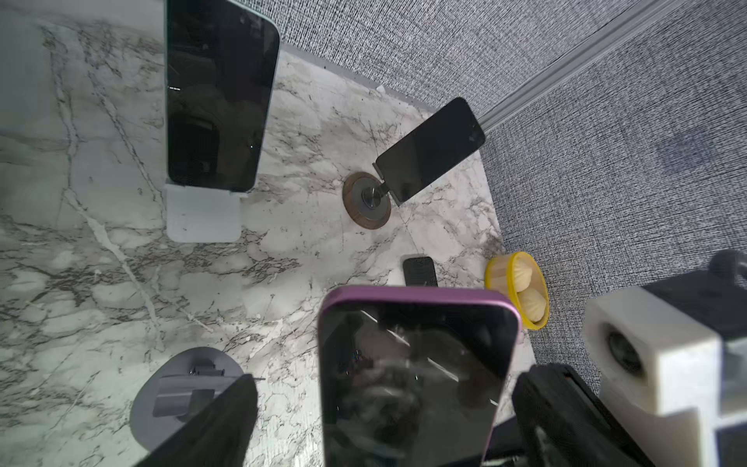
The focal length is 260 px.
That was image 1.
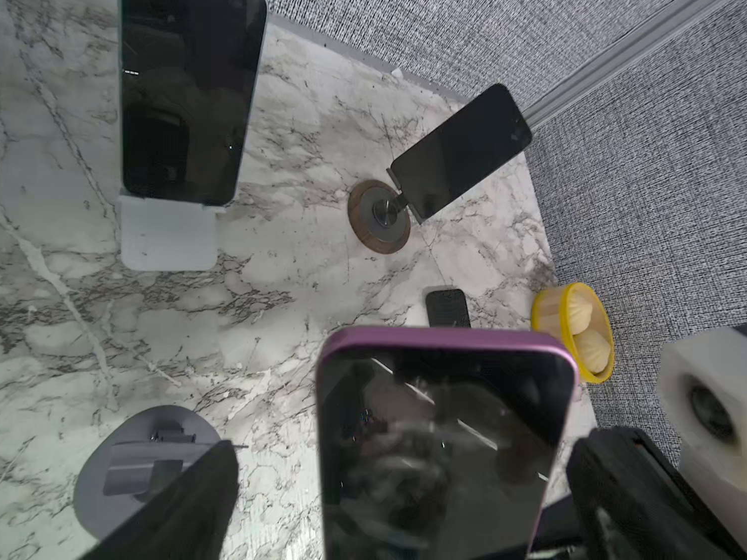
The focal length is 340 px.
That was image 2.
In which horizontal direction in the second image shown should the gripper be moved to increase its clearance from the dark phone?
right
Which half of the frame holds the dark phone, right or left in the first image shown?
left
